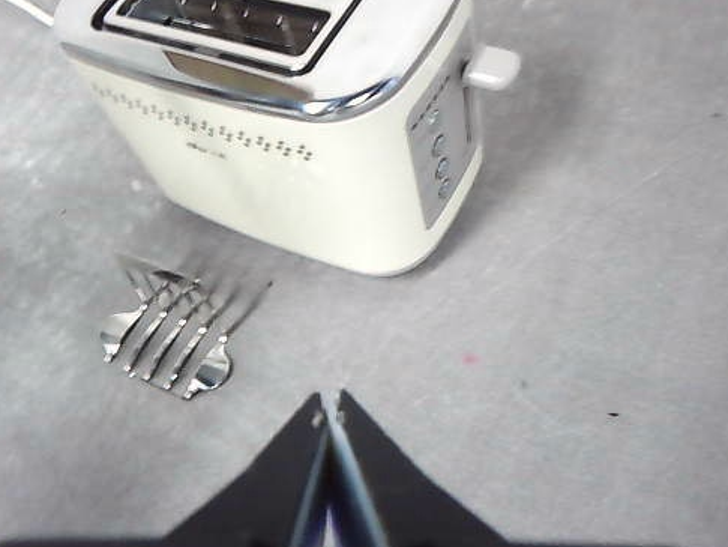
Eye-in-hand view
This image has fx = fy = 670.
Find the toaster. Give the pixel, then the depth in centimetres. (290,131), 35.1 centimeters
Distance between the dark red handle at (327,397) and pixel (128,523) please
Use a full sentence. This image doesn't seem to have a dark red handle in it.
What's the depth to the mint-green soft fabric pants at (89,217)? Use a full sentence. The camera can't see the mint-green soft fabric pants from here.
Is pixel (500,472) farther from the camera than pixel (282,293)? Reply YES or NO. NO
